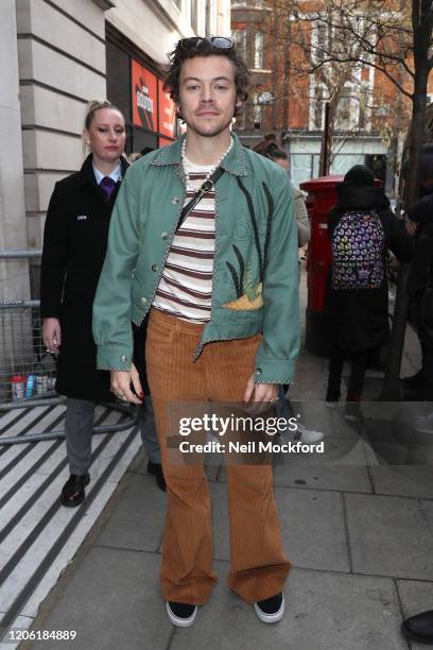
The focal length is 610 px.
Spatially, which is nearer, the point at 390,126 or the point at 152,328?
the point at 152,328

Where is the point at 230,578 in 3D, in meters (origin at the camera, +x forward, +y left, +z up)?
(2.67, -0.06, -1.10)

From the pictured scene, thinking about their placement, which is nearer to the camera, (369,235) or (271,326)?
(271,326)

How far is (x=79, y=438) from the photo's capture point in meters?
3.50

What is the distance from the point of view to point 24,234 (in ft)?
18.8

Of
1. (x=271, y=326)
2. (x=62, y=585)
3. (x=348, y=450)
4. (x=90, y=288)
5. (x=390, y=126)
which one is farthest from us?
(x=390, y=126)

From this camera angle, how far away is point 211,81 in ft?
7.07

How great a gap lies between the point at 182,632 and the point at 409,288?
2.27m

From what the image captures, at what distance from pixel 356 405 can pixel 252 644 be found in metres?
2.68

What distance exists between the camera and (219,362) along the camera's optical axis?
234cm

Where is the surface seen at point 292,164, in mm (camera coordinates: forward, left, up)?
(34281, -4242, 8988)

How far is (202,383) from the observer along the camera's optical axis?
2.37 m

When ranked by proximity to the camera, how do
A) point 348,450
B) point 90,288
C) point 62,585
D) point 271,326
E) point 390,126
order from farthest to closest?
1. point 390,126
2. point 348,450
3. point 90,288
4. point 62,585
5. point 271,326

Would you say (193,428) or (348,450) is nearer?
(193,428)

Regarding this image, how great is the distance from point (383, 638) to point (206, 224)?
5.86 ft

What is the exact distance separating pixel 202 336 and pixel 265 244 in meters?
0.41

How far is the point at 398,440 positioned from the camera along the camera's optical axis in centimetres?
434

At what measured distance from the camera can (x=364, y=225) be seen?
435cm

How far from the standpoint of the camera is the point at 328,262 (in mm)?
6336

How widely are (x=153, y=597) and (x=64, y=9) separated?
242 inches

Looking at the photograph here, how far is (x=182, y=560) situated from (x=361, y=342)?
97.7 inches

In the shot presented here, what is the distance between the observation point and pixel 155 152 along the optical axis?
7.68 feet

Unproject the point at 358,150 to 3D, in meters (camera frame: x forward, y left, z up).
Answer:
(33.94, -7.84, 9.66)
